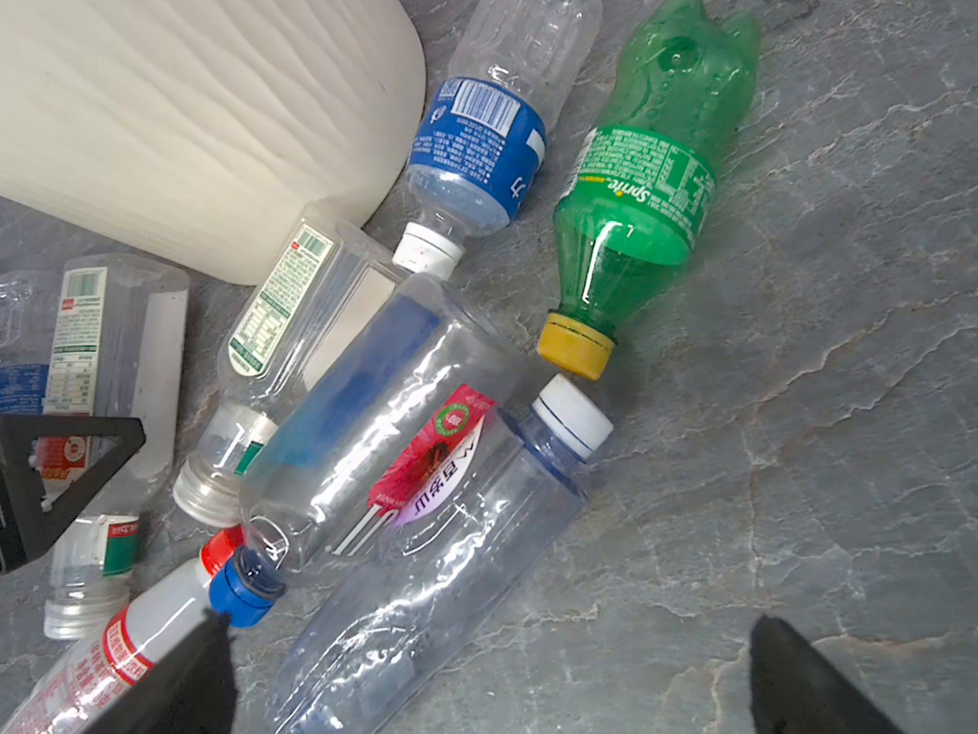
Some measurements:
Query: In a mirrored copy of the camera image, which side of the blue-labelled bottle near (x=477, y=151) would the green plastic bottle near (x=632, y=211) appear on: left or right?
Result: Left.
Query: Would shifting the green plastic bottle near (x=632, y=211) a little to the right in the picture bring it closer to the blue-labelled bottle near (x=477, y=151) there?
Result: No.
Query: If the gripper ignored the item closer to the image's top edge, which of the yellow cap near (x=578, y=347) or the blue-labelled bottle near (x=477, y=151) would it pick?
Result: The yellow cap.
Query: After a quarter turn clockwise of the image, which of the yellow cap near (x=578, y=347) or the green plastic bottle near (x=632, y=211) lies closer to the left edge?
Result: The yellow cap.
